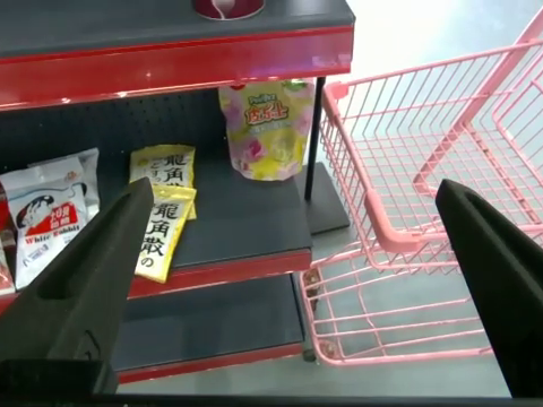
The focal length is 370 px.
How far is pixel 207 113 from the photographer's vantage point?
0.739 meters

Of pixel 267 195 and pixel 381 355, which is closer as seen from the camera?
pixel 267 195

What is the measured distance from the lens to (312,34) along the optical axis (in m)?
0.315

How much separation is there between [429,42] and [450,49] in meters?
0.122

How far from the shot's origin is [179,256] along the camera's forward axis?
25.69 inches

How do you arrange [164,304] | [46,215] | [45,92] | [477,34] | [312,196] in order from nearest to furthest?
[45,92] < [46,215] < [164,304] < [312,196] < [477,34]

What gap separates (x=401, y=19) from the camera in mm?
2275

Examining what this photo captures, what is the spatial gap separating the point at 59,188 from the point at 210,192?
0.273 m

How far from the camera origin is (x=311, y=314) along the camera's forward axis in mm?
960

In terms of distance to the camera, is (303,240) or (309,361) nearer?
(303,240)

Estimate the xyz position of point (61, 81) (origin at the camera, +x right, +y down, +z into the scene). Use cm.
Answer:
(-17.2, -9.9, 30.4)

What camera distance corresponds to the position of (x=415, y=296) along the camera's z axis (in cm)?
110.1

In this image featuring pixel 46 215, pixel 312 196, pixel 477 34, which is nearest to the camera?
pixel 46 215

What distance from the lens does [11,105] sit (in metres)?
0.306

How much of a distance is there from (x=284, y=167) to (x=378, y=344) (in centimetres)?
60.1

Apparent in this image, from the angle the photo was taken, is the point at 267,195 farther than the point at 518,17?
No

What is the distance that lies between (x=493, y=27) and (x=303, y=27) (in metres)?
2.415

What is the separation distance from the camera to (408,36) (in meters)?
2.162

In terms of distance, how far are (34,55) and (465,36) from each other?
2401 millimetres

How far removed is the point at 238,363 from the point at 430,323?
0.539 m

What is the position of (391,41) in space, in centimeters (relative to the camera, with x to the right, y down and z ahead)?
(68.0, -91.5, 213.5)

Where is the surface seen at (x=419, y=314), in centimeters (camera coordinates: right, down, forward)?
(41.8, 31.7, 107.0)

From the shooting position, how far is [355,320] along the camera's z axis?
3.438 feet
